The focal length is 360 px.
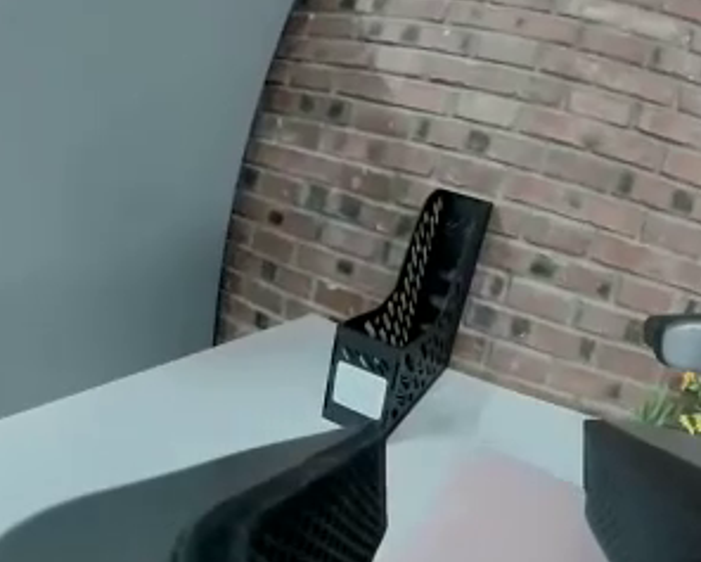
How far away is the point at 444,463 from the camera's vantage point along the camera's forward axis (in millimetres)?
389

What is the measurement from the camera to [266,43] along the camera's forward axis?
63.1 cm

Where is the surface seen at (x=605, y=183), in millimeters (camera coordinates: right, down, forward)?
(393, -156, 452)

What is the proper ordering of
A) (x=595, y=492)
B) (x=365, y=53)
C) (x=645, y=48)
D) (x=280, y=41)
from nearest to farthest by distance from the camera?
1. (x=595, y=492)
2. (x=645, y=48)
3. (x=365, y=53)
4. (x=280, y=41)

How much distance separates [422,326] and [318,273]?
233 millimetres

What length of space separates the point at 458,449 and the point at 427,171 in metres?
0.45

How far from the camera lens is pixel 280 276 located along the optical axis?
2.589 feet

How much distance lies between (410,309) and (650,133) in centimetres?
49.8

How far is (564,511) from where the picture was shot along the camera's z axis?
12.08 inches

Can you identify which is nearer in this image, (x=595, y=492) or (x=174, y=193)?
(x=595, y=492)

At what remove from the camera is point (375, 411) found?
1.330 ft

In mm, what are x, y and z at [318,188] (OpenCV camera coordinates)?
(-67, -179, 714)

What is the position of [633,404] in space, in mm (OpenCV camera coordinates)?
(467, 232, 472)

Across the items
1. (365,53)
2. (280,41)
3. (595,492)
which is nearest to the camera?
(595,492)

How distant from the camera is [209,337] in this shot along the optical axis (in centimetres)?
80.8

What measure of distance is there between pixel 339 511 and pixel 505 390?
1.921 feet

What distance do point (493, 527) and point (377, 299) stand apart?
44.6cm

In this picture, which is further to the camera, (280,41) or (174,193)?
(280,41)

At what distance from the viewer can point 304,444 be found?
81 millimetres

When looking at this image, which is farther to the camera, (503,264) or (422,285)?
(422,285)

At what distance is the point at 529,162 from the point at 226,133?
0.55m

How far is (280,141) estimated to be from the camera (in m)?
0.75

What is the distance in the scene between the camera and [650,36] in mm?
368
